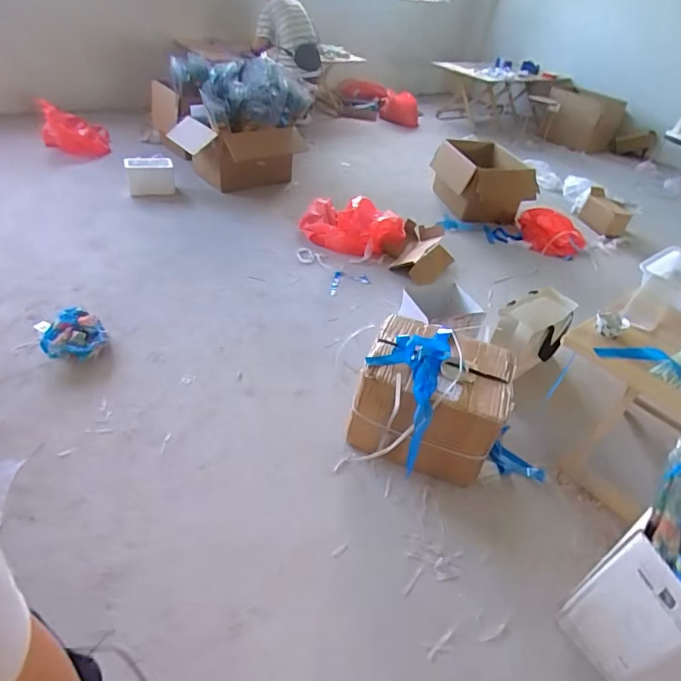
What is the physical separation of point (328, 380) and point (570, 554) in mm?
914

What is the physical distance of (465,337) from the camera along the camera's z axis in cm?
151.4

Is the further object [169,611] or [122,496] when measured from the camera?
[122,496]

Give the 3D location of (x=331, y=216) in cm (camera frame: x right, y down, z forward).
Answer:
(-5.0, -65.8, 247.5)

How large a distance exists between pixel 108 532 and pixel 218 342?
80.0 centimetres

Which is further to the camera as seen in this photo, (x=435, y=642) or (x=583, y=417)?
(x=583, y=417)

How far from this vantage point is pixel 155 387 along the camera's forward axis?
1596mm

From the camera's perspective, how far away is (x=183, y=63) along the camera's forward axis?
244.2 cm

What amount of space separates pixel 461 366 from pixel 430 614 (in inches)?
25.47

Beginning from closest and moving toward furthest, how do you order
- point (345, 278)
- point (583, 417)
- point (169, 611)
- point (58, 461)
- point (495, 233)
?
point (169, 611)
point (58, 461)
point (583, 417)
point (345, 278)
point (495, 233)

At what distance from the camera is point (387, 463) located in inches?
56.86

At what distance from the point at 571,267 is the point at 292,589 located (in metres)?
2.249

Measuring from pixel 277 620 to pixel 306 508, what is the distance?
291mm

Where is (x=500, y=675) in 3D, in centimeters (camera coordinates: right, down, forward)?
(36.7, 76.8, 107.4)

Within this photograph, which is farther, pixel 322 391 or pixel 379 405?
pixel 322 391

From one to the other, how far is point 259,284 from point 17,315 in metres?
0.938

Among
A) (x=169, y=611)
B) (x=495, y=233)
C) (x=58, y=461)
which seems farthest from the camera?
(x=495, y=233)

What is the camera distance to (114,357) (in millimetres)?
1646

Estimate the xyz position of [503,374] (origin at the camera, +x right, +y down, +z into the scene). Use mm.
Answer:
(477, 98, 1369)

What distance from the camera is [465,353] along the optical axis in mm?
1468

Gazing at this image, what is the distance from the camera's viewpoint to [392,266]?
2.285 metres

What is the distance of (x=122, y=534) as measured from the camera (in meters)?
1.194

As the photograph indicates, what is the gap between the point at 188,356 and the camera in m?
1.758
